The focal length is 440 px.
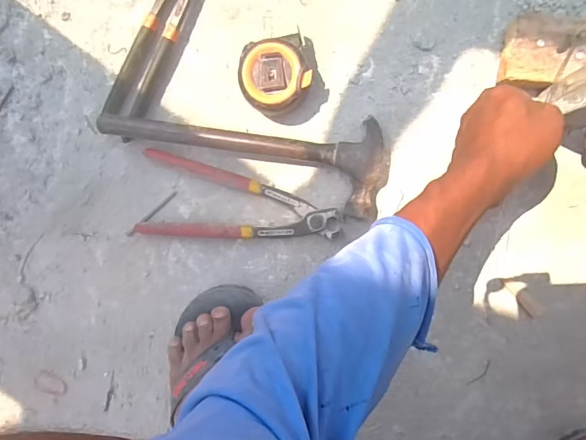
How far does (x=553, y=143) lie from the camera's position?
30.6 centimetres

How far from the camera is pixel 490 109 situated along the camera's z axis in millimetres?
324

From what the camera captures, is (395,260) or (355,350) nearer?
(355,350)

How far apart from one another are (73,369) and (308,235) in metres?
0.317

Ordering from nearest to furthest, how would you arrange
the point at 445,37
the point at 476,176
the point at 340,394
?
1. the point at 340,394
2. the point at 476,176
3. the point at 445,37

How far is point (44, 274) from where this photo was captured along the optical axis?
501 mm

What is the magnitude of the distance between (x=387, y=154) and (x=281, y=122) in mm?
112

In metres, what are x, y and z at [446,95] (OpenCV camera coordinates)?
(0.148, -0.120, 0.425)

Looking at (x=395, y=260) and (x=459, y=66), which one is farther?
(x=459, y=66)

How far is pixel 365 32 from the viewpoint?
43.0cm

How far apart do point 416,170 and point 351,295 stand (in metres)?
0.233

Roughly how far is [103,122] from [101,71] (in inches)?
2.93

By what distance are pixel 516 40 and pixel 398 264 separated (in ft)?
0.843

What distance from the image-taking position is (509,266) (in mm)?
430

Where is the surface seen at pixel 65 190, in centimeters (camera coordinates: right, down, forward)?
(-25.4, -3.3, 48.9)

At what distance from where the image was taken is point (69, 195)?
1.605 feet

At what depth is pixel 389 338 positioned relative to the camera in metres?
0.238

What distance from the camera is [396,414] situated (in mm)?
455

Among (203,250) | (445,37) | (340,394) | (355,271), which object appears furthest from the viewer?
(203,250)

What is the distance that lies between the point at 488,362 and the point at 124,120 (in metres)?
0.437

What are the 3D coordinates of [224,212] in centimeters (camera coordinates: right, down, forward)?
(-7.3, -0.8, 46.7)

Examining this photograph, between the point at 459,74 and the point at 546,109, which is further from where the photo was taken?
the point at 459,74

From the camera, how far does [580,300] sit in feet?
1.390
